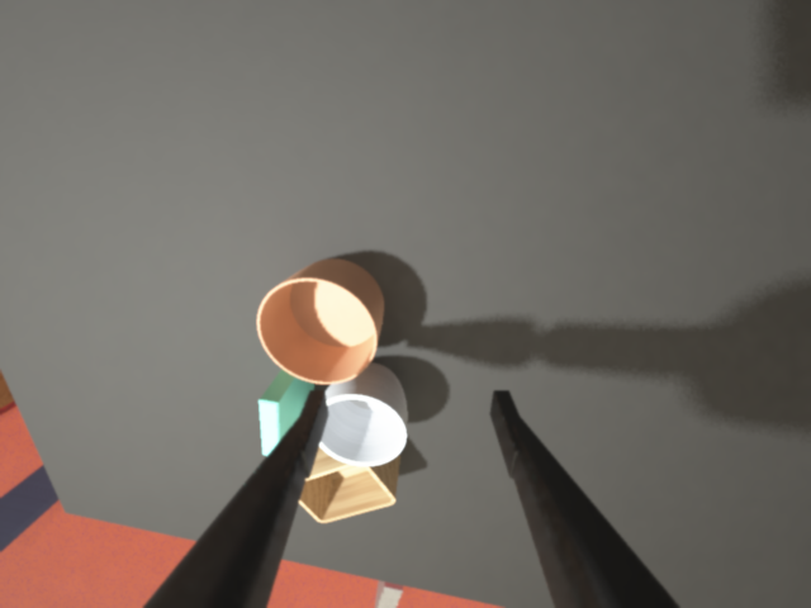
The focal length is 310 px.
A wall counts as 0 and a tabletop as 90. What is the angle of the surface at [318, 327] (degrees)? 90°
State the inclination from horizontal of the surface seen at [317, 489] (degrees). 90°
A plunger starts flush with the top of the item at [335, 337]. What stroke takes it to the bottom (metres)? 0.035m
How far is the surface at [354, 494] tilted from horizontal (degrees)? 90°
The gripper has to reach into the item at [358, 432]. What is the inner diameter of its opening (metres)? 0.053m
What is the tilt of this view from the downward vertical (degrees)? 25°
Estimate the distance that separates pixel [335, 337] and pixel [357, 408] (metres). 0.064m
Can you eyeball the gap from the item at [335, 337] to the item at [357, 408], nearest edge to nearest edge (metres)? 0.008m
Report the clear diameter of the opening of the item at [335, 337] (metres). 0.062m
